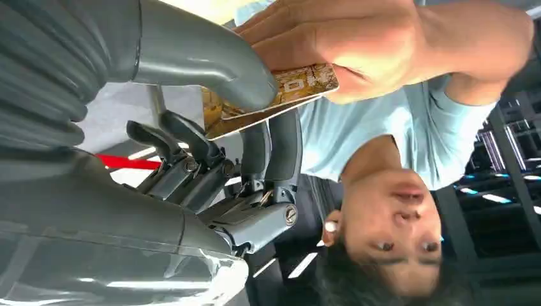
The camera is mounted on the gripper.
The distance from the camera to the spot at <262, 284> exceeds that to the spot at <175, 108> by 1.21 metres.
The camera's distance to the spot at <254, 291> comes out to 3.83 metres.
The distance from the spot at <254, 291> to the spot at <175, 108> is 2.70 metres.
